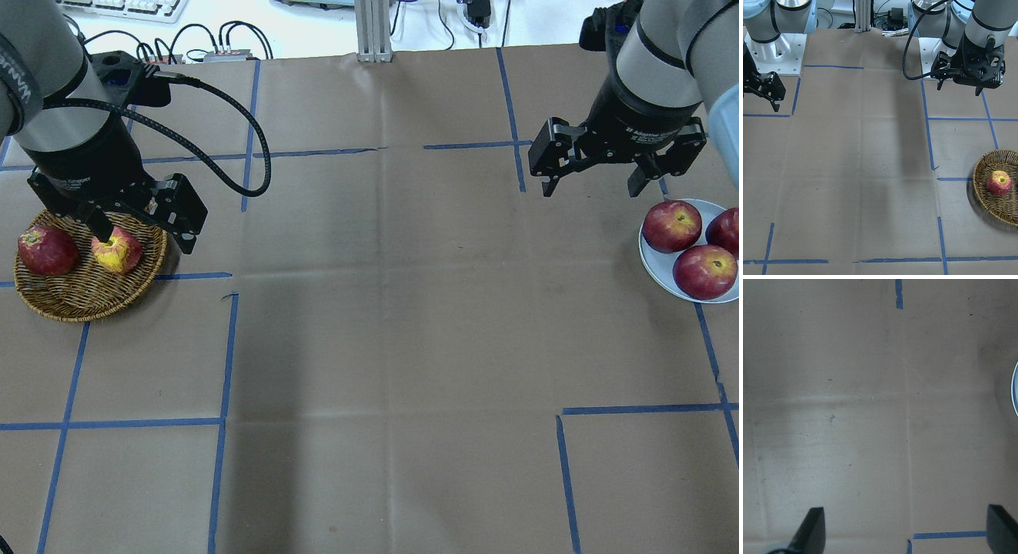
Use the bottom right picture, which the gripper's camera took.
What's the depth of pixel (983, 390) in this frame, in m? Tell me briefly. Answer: Approximately 0.409 m.
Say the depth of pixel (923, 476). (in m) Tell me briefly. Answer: Somewhere near 0.429 m.
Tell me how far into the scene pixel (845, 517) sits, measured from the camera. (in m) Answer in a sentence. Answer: It's 0.442 m away.
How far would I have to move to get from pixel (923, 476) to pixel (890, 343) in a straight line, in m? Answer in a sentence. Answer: It's about 0.217 m.
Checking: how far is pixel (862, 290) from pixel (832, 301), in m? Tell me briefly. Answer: ~0.048 m
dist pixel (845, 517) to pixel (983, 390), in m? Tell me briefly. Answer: Just about 0.304 m.
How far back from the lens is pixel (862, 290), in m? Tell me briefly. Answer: Somewhere near 0.400 m.
